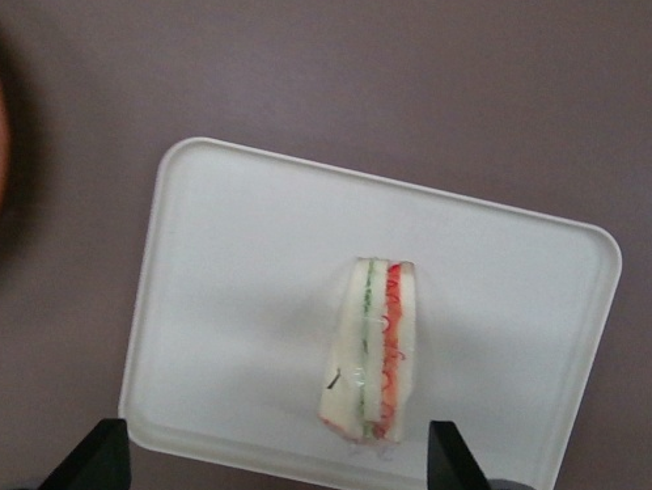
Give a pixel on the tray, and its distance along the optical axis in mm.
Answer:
[232, 270], 416 mm

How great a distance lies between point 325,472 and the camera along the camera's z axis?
0.43 m

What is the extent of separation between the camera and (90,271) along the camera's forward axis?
0.42 meters

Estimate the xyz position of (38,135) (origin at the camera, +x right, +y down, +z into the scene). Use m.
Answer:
(-0.229, -0.087, 0.404)

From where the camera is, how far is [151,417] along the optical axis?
0.43m

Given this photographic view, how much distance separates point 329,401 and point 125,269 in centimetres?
20.2

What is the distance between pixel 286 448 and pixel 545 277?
0.26m

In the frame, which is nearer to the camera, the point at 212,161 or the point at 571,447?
the point at 212,161

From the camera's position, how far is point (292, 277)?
0.42m

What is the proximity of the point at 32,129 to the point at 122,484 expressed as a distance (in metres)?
0.35

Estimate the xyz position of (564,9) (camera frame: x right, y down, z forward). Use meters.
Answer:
(0.183, -0.180, 0.397)

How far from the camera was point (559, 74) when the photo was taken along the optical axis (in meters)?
0.40

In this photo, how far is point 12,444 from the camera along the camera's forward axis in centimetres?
43.2

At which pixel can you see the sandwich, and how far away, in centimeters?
[376,350], 40.1 centimeters

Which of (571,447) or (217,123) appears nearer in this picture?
(217,123)

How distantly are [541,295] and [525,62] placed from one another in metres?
0.19

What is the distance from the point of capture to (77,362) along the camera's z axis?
1.392 feet

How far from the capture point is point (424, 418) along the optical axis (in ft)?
1.41
